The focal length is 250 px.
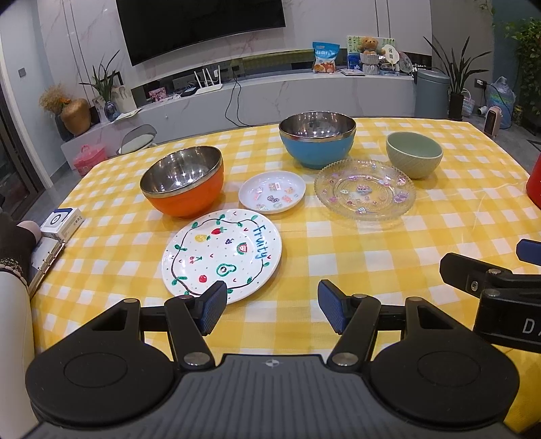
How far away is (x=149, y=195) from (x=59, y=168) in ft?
8.72

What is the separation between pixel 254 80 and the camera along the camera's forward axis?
5.193ft

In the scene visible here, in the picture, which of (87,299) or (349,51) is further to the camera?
(349,51)

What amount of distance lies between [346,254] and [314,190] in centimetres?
12.7

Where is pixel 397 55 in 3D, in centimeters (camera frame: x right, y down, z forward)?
(96.2, -128.6, 140.5)

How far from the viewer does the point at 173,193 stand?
0.30 meters

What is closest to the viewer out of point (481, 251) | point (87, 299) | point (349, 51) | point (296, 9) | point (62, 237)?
point (481, 251)

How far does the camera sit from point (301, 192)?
1.170ft

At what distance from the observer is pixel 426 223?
0.29 m

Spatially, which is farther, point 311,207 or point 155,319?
point 311,207

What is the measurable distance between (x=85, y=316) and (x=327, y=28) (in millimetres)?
2038

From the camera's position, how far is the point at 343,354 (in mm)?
61

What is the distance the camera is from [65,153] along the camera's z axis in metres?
1.82

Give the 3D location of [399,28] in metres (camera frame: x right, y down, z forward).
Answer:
(0.987, -1.507, 1.299)

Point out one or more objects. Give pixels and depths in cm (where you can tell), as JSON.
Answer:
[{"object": "orange steel-lined bowl", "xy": [184, 182]}, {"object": "green ceramic bowl", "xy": [414, 154]}, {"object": "blue steel-lined bowl", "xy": [317, 139], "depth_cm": 34.6}, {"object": "clear glass plate", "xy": [364, 190]}, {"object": "binder", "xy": [47, 260]}, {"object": "small box", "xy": [63, 221], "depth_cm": 37.5}]

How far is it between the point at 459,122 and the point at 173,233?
2.497ft

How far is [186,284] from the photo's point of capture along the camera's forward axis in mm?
266

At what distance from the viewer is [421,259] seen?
0.25 m
